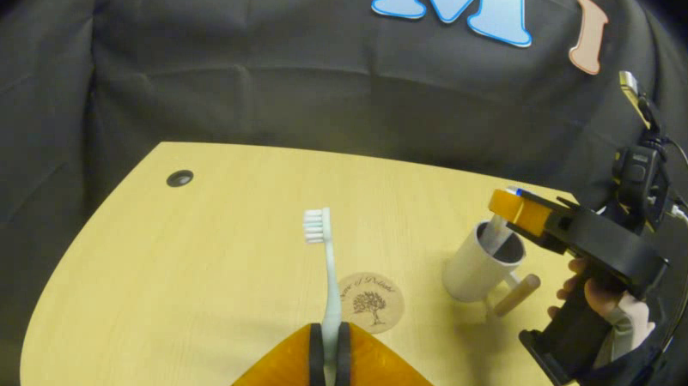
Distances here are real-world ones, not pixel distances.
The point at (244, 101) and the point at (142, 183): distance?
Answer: About 354 millimeters
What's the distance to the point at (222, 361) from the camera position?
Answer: About 257 millimeters
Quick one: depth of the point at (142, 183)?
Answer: About 501 millimeters
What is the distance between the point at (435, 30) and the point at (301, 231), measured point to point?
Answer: About 602 millimeters
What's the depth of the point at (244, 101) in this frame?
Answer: About 663 millimeters
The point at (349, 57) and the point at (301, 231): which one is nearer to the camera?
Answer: The point at (301, 231)
